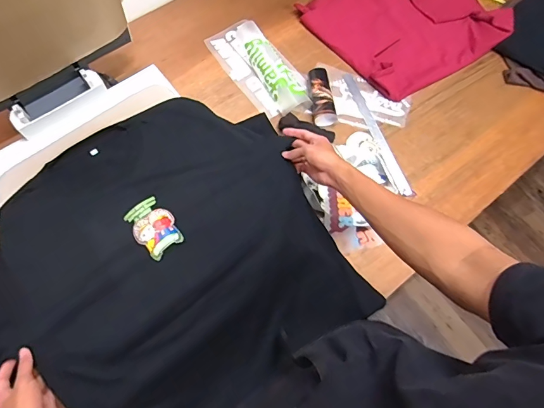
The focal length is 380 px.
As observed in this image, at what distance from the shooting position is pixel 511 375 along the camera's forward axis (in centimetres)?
29.8

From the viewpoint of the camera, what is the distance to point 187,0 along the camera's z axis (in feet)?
3.211

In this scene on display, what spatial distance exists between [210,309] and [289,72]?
54.3 cm

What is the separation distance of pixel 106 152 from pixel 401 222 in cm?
54.3

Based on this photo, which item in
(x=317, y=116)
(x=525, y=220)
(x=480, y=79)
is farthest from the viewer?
(x=525, y=220)

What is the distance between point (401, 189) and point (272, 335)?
41.4 centimetres

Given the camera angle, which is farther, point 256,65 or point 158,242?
point 256,65

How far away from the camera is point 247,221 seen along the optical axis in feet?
2.484

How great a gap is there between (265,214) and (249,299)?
0.167 meters

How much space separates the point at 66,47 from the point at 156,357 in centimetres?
60.0

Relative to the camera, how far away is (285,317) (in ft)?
2.468

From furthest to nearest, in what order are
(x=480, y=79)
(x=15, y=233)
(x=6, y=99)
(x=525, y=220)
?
(x=525, y=220), (x=480, y=79), (x=6, y=99), (x=15, y=233)

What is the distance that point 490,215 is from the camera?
1731 mm

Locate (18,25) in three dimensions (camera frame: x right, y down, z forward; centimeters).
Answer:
(-42.1, -29.6, 58.0)

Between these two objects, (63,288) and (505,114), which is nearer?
(63,288)

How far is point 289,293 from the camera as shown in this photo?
754 millimetres

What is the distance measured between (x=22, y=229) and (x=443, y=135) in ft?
3.014

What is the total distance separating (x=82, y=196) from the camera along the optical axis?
2.270 feet

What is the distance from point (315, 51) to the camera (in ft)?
3.160

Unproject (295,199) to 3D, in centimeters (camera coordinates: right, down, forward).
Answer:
(4.3, -1.0, 74.1)

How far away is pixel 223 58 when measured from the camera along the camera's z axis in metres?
0.929

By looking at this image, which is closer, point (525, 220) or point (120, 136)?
point (120, 136)

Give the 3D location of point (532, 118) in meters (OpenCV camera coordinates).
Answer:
(0.645, -0.217, 0.969)
